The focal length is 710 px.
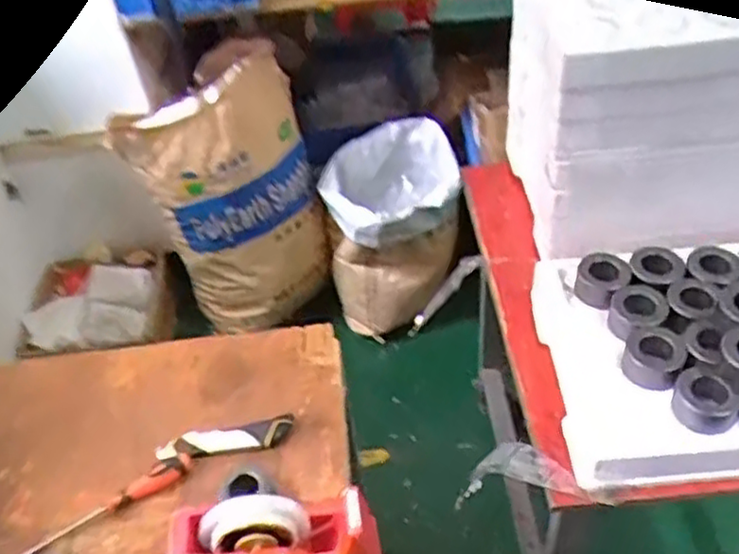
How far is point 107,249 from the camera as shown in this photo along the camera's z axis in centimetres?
183.0

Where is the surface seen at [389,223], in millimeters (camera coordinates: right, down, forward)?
(45, -120, 1599)

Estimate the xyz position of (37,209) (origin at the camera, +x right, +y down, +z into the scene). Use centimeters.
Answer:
(-81.7, -16.6, 174.9)

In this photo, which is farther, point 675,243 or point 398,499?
point 398,499

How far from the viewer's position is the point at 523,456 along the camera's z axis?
2.565 ft

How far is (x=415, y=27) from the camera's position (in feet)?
8.564

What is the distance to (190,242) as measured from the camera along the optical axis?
63.33 inches

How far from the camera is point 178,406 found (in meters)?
0.913

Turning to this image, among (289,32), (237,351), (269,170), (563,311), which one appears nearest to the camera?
(563,311)

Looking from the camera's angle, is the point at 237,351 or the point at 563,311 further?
the point at 237,351

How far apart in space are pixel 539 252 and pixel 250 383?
1.412ft

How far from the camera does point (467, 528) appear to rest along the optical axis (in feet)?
4.550

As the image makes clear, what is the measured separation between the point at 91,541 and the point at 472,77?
1506mm

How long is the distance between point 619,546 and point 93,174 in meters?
1.427

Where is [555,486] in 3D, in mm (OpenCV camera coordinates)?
(201, 226, 766)

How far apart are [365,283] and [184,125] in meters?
0.553

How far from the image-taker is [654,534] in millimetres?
1264

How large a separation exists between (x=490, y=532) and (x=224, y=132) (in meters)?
0.952

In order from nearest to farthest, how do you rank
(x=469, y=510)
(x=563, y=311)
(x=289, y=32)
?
(x=563, y=311)
(x=469, y=510)
(x=289, y=32)

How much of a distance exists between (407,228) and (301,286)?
327mm

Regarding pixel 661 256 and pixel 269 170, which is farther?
pixel 269 170

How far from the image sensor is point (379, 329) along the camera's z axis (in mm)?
1776

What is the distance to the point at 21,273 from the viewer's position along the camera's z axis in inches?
70.65
